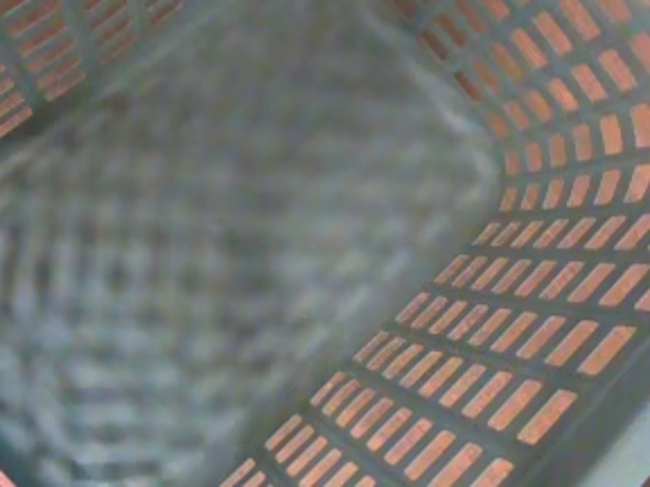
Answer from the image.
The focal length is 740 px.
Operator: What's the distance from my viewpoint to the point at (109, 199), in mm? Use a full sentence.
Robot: From the lens, the point at (109, 199) is about 442 mm away.
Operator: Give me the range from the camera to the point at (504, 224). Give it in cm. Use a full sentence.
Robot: The point at (504, 224) lies at roughly 46.9 cm from the camera.
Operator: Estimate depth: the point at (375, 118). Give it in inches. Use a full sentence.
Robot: The point at (375, 118) has a depth from the camera of 19.2 in.
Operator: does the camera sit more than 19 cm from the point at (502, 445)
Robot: Yes.
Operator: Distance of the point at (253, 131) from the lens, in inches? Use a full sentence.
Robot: The range from the camera to the point at (253, 131) is 18.4 in.
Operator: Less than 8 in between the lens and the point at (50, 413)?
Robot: No.
